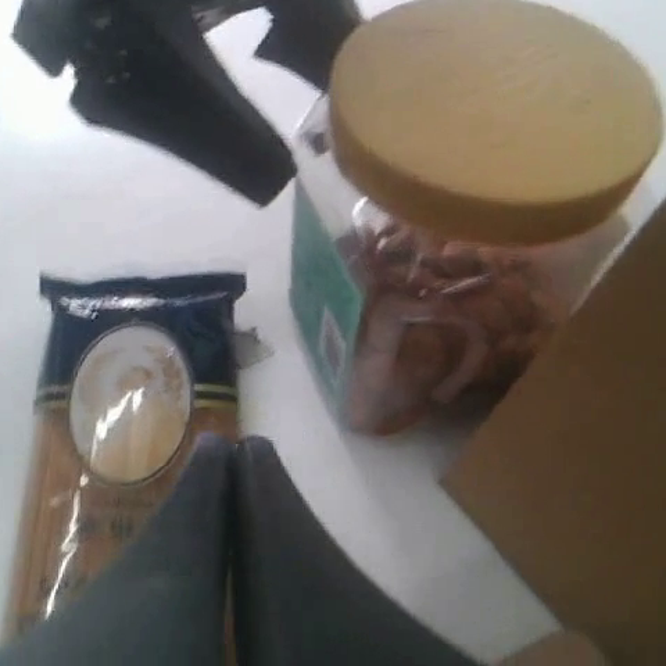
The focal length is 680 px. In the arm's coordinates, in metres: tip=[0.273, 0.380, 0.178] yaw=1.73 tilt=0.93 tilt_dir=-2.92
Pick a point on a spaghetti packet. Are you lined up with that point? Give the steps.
Spaghetti packet: at (132, 403)
Going straight down, the gripper lands at: (262, 627)
Gap right in the image ≈ -0.052 m
Gap up in the image ≈ 0.081 m
Image right, in the arm's axes = (cos(yaw), sin(yaw)) = (cos(1.73), sin(1.73)) = (-0.159, 0.987)
Image up, in the arm's axes = (-sin(yaw), cos(yaw)) = (-0.987, -0.159)
Move = gap right × image right + gap up × image up = -0.052 × (-0.159, 0.987) + 0.081 × (-0.987, -0.159) = (-0.072, -0.064) m
Goal = tip + move = (0.273, 0.380) + (-0.072, -0.064) = (0.201, 0.316) m
Length of the move = √((-0.072)² + (-0.064)²) = 0.096 m
Lined up (within 0.02 m)? 0.096 ≥ 0.02, so no
